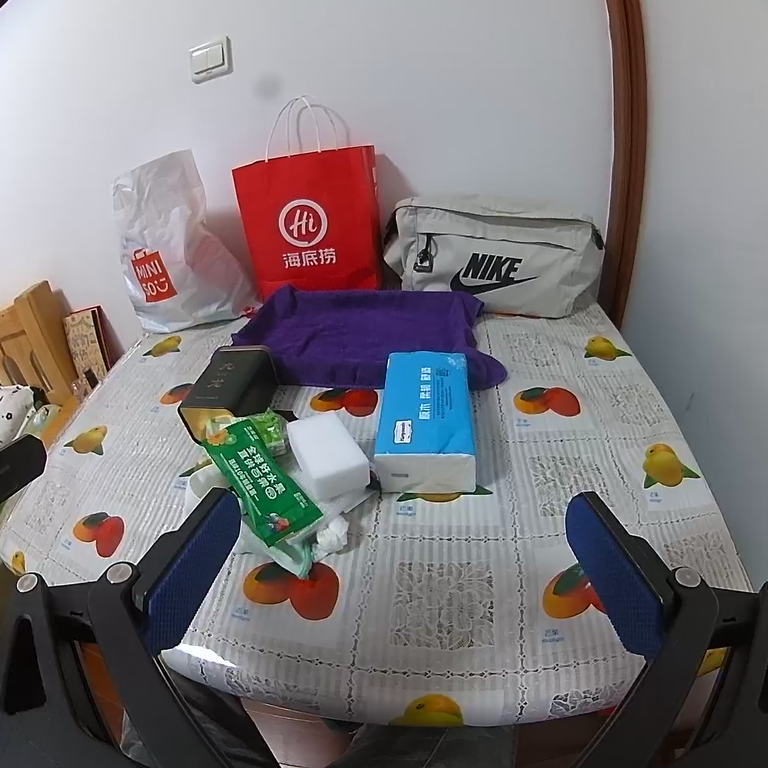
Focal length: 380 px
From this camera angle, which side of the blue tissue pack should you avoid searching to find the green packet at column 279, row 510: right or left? right
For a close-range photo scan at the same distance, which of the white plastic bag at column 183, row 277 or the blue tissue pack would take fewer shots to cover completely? the blue tissue pack
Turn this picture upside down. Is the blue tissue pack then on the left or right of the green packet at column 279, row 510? left
